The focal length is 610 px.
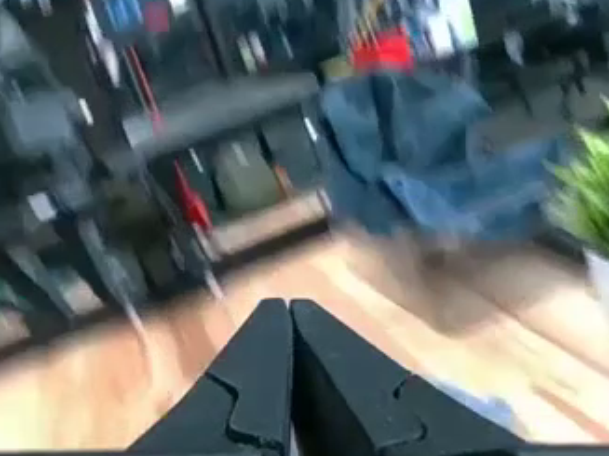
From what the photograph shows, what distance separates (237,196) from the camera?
3009 millimetres

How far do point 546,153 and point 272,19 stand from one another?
10.424 ft

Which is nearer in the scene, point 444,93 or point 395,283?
point 395,283

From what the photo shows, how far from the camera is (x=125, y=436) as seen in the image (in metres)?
0.519

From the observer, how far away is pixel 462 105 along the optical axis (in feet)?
2.190

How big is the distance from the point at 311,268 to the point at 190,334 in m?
0.166

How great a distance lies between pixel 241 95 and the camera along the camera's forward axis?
1.369 meters

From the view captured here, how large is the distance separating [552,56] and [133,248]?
3.065m

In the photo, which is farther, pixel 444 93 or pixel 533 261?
pixel 444 93

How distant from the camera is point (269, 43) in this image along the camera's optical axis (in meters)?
3.474

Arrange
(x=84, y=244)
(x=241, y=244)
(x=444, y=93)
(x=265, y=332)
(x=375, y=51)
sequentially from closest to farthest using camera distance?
(x=265, y=332)
(x=84, y=244)
(x=444, y=93)
(x=241, y=244)
(x=375, y=51)

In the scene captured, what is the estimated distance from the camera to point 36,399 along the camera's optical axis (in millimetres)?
632

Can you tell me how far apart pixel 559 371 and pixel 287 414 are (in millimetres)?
429

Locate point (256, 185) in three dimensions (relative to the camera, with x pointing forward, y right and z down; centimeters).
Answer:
(302.4, -25.0, -21.4)

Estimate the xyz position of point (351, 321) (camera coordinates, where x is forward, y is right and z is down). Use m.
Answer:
(0.597, 0.043, 0.090)

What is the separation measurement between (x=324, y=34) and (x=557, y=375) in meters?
3.352

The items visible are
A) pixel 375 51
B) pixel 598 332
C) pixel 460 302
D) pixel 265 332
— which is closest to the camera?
pixel 265 332

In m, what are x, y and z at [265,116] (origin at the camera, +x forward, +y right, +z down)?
(1.202, -0.081, -0.222)

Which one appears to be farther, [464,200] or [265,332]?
[464,200]

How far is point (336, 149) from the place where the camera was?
2.166 ft

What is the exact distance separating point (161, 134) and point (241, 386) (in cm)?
118.4

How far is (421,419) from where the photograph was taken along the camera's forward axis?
6.7 cm

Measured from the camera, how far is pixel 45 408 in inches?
23.80
